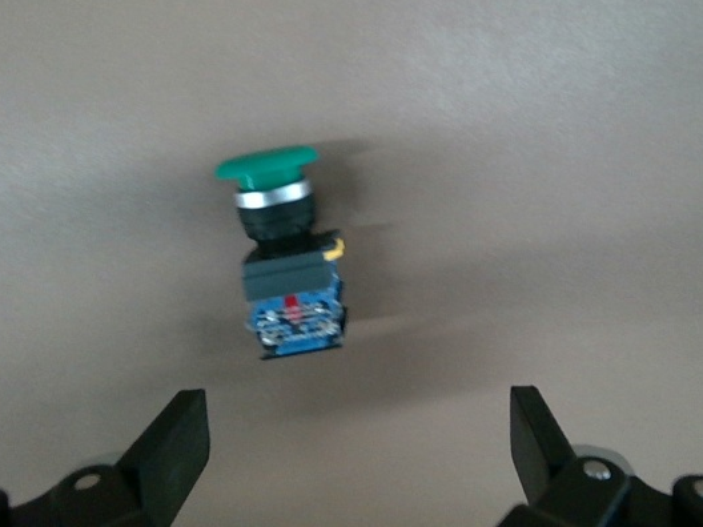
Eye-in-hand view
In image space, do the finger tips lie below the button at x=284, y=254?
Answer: yes
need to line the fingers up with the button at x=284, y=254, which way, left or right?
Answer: left
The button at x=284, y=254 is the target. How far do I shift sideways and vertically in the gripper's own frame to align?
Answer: left 3.1 cm, then up 3.7 cm
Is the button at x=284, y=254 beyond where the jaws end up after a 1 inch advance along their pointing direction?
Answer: yes
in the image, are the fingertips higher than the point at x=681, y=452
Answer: yes
